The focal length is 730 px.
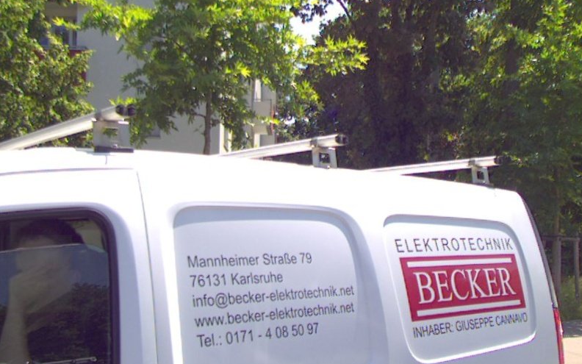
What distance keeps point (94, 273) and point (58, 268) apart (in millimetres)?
97

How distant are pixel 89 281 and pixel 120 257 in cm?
16

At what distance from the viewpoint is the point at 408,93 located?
53.0ft

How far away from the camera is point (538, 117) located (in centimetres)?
1315

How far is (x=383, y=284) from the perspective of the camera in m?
2.53

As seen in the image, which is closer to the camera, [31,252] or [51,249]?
[51,249]

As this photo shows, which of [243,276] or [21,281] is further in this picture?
[243,276]

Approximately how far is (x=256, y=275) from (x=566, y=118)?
40.9ft

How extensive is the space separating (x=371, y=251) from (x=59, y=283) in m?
1.07

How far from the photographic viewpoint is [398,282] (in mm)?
2576

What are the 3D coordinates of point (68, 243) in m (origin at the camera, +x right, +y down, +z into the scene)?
(-0.65, 0.17, 2.10)

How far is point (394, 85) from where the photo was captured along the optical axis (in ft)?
54.4

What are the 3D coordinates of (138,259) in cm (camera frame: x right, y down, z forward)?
(-40, 20, 189)

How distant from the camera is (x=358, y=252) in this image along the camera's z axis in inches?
98.9

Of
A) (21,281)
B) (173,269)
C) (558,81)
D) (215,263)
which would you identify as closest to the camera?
(21,281)

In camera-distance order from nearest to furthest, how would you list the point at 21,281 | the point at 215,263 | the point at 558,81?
1. the point at 21,281
2. the point at 215,263
3. the point at 558,81

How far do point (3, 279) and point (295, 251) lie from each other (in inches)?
36.6

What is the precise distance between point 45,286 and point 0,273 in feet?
0.90

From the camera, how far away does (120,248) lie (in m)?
1.90

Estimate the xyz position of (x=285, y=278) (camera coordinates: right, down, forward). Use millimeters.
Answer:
(-19, 295, 2283)

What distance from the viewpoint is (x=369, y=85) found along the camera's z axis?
53.9ft

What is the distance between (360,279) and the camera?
248cm

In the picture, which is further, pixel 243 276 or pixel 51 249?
pixel 243 276
